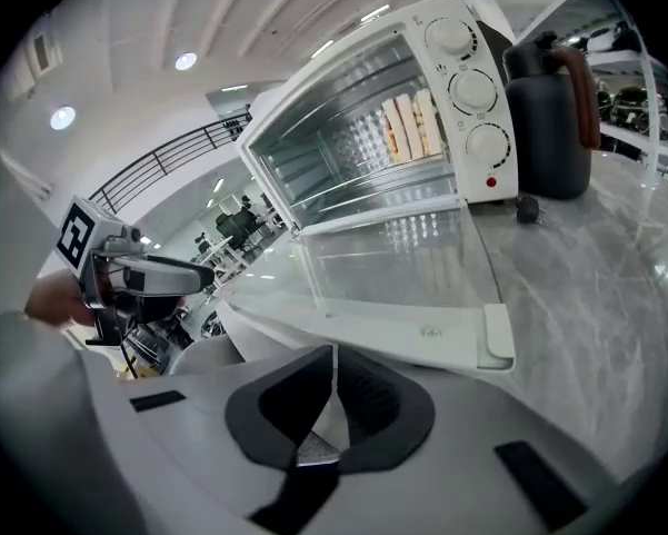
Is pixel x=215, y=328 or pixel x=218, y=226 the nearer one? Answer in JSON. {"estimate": "pixel x=215, y=328"}
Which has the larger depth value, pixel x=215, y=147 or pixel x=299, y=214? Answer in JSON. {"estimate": "pixel x=215, y=147"}
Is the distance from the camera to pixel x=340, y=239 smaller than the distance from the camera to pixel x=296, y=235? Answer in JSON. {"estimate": true}
